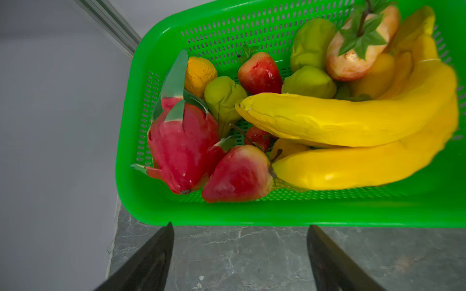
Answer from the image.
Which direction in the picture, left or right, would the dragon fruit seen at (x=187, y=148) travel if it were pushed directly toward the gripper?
Right
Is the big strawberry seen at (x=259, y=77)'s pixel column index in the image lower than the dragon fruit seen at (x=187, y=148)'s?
No
